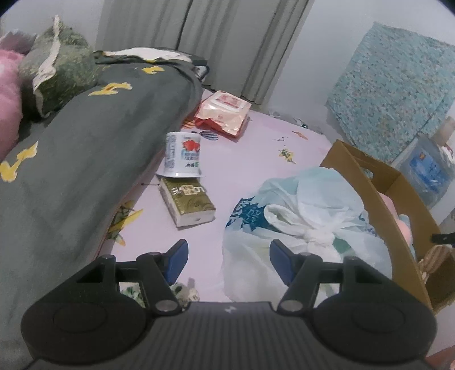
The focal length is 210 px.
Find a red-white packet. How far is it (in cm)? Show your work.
Position in the image: (223, 111)
Edges: (199, 106), (247, 120)
Size in the image = √((247 - 199)² + (120 - 106)²) = 50 px
True size ≈ 11.1 cm
Distance = focal length × true size / size in the image = 210 × 11.1 / 50 = 46.6 cm
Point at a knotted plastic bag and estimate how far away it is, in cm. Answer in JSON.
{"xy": [301, 216], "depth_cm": 22.3}
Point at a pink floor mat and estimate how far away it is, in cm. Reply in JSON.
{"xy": [250, 148], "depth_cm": 45.8}
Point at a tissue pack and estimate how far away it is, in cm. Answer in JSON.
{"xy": [188, 199], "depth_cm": 25.3}
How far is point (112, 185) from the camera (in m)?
0.202
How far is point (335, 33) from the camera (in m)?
1.352
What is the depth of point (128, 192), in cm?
23.1
